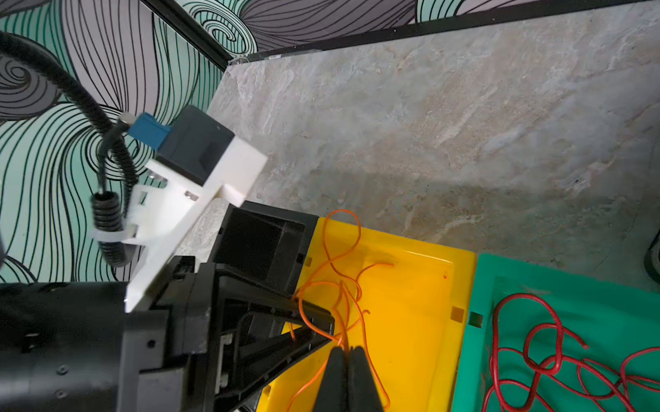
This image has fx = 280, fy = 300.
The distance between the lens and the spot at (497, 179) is 23.4 cm.
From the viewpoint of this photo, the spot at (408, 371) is 22.3 cm away.
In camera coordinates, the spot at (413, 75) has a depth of 31.9 cm.
